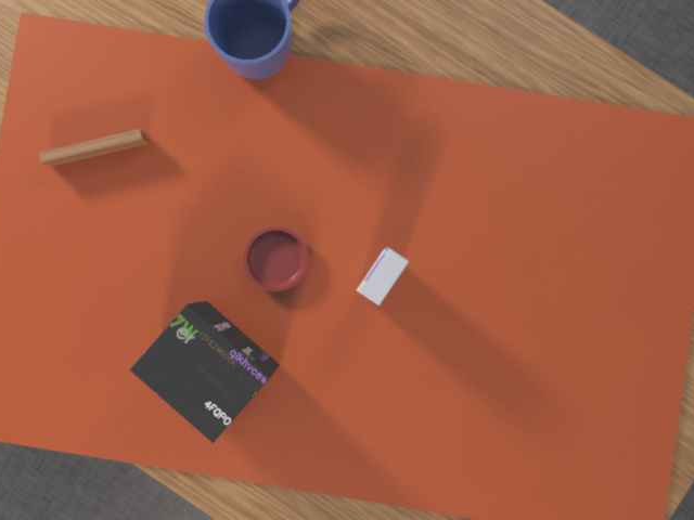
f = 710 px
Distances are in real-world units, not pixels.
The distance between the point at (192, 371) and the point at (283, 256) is 15 cm.
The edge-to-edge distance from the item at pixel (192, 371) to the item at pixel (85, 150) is 17 cm.
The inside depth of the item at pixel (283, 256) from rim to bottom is 1 cm.
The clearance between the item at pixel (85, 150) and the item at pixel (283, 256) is 14 cm.
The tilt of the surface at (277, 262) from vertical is 90°.
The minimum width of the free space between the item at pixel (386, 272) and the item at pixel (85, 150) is 25 cm.
